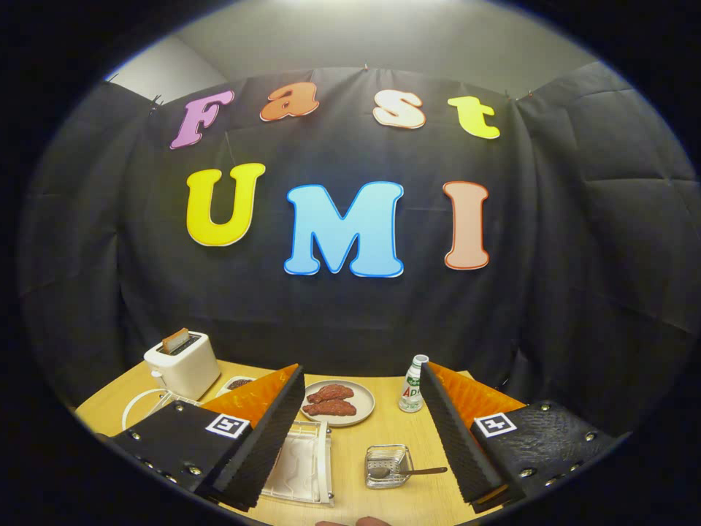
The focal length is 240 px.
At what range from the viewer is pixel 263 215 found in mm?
674

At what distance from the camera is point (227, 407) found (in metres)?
0.079

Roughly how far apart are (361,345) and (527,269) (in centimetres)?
63.0

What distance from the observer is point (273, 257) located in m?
0.681

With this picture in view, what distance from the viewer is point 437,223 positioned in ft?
2.093

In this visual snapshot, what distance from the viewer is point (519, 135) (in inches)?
24.30

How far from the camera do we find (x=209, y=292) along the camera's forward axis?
2.268 feet

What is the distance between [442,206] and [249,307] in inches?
26.71

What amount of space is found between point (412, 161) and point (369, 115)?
0.787 feet

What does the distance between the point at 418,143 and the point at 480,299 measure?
0.597 m

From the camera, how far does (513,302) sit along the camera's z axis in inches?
26.33

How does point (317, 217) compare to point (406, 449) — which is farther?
point (317, 217)

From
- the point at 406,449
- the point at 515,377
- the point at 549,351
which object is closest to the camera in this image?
the point at 406,449

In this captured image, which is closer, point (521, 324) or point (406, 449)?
point (406, 449)

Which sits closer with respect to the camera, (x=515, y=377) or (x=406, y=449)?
(x=406, y=449)

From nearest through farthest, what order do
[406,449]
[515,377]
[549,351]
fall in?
[406,449] < [549,351] < [515,377]

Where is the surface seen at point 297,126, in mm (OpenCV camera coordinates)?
(-182, -518, 653)

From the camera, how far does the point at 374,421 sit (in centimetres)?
45.0

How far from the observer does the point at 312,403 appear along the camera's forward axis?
1.650 feet

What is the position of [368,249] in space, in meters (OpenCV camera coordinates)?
(0.049, -0.043, 0.653)

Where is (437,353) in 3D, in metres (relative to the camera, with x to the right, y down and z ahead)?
(0.274, 0.327, 0.672)

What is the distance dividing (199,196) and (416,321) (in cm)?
84.1

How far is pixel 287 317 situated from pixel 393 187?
53.6 centimetres
